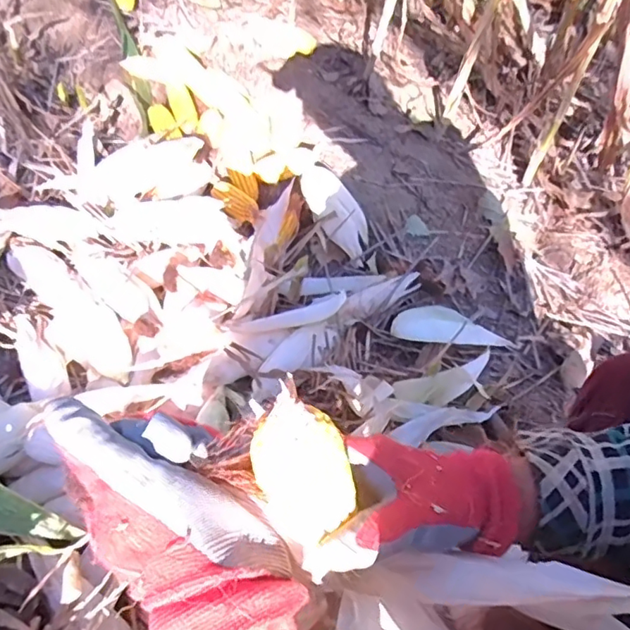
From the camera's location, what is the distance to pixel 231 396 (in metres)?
0.785

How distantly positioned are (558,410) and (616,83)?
56.7 cm

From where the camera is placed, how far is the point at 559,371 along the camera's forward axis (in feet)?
2.818

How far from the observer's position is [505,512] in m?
0.323

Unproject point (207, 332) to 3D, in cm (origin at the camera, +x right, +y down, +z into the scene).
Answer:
(-15.8, 2.6, 80.1)

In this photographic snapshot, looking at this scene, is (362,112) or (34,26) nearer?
(362,112)

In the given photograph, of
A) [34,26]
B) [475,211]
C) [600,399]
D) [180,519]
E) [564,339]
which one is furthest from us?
[34,26]

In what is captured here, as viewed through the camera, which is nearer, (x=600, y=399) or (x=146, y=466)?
(x=146, y=466)

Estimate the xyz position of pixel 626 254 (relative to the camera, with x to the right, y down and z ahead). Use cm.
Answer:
(57.8, -11.3, 100.8)

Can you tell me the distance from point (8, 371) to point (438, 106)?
101.4cm

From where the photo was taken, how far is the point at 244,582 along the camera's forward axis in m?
0.223

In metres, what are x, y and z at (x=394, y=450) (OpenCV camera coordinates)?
(0.049, 0.082, 0.331)

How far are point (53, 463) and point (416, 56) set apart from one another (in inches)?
50.52

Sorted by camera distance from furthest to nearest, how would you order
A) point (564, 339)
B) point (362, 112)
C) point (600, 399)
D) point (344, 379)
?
1. point (362, 112)
2. point (564, 339)
3. point (344, 379)
4. point (600, 399)

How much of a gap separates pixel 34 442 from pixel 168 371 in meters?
0.188

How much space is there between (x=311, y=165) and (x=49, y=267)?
49.7 centimetres

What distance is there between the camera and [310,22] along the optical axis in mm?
1509

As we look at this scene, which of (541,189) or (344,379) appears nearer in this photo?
(344,379)

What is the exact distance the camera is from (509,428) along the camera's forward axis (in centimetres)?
79.2

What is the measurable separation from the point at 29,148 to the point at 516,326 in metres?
0.999

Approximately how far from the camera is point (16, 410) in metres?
0.731

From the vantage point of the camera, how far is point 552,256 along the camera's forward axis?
1.004m

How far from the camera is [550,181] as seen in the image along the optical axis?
3.648 feet
